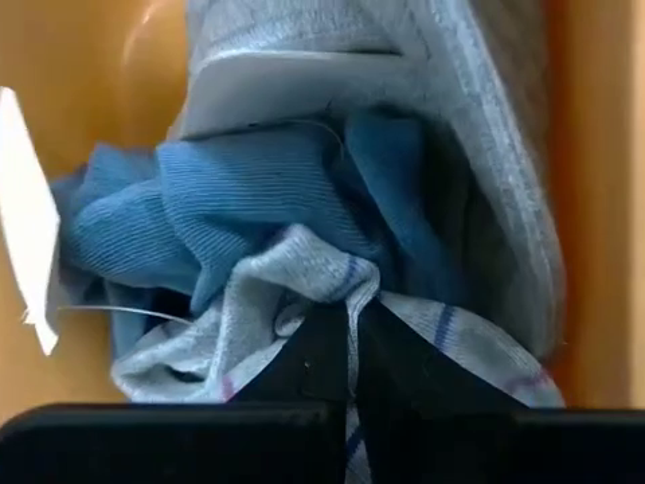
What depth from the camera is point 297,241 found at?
0.093 meters

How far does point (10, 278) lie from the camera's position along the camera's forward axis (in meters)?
0.120

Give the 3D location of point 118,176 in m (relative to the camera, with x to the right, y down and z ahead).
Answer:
(-0.055, -0.017, 0.114)

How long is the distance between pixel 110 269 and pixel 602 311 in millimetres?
109

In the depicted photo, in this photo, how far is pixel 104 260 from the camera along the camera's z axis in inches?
4.28

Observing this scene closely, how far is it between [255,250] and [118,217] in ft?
0.121

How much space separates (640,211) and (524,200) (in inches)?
0.67

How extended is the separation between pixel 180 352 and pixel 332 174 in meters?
0.060

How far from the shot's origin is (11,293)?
0.396 ft

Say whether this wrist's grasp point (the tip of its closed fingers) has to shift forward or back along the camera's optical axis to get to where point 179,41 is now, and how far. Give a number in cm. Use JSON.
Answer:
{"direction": "forward", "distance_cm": 3.0}

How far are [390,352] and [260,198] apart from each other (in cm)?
4.3

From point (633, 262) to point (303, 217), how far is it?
59 millimetres

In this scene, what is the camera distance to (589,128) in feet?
0.251

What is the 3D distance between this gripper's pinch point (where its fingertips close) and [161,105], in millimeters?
97

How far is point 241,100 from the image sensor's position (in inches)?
3.81

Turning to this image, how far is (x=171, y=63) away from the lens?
0.142m

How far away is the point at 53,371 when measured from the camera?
128 mm

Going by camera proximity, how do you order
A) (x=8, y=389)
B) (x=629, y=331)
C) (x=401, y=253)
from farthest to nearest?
(x=8, y=389) → (x=401, y=253) → (x=629, y=331)

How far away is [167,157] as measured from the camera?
100 mm

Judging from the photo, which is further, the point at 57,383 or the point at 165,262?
the point at 57,383

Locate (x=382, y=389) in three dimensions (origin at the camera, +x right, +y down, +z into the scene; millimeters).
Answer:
(10, 25, 73)

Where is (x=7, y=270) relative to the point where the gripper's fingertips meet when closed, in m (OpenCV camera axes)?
(-0.096, -0.012, 0.010)

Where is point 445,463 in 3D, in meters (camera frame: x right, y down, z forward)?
(0.014, 0.025, 0.050)

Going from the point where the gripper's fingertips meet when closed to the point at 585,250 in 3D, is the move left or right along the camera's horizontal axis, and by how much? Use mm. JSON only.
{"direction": "right", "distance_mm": 43}

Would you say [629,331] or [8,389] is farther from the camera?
[8,389]

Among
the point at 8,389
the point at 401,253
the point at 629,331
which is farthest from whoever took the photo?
the point at 8,389

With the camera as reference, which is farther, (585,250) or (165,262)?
(165,262)
